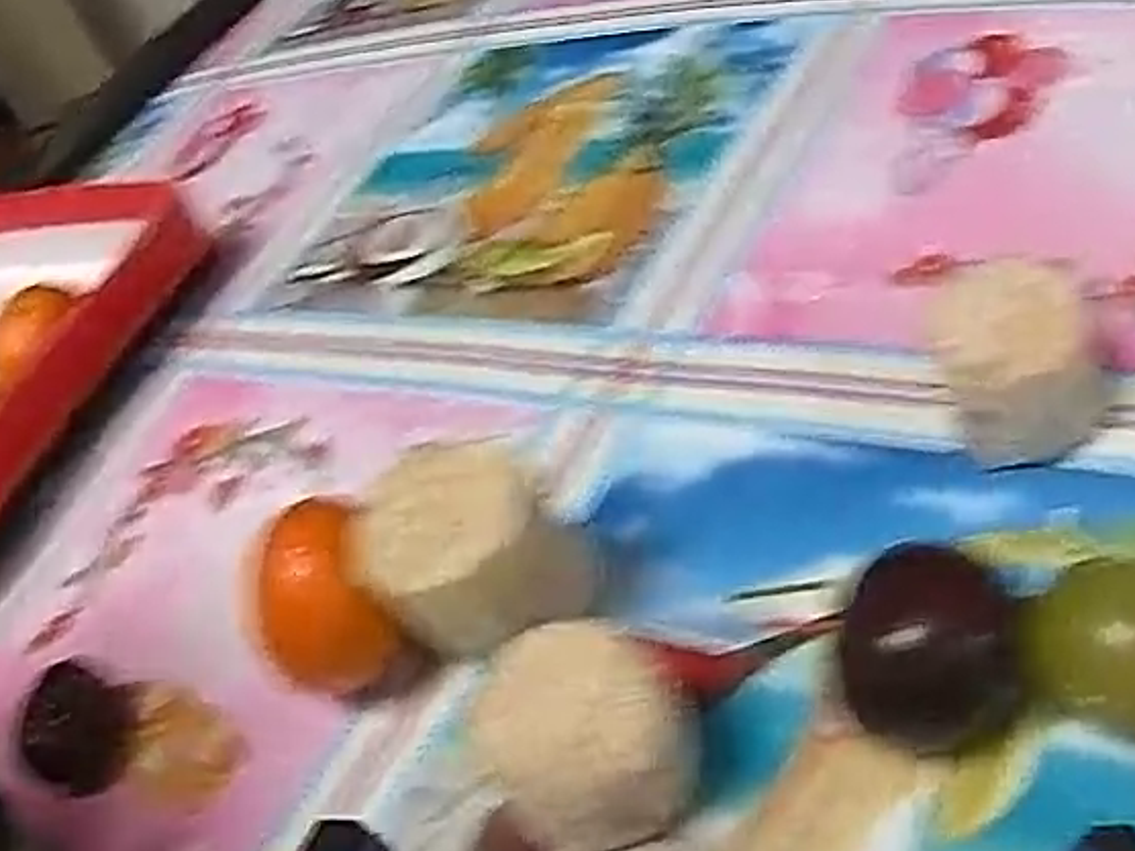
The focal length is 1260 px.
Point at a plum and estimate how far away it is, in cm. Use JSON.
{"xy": [929, 647], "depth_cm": 16.5}
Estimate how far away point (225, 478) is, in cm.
27.9
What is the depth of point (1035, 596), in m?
0.172
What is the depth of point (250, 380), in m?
0.305
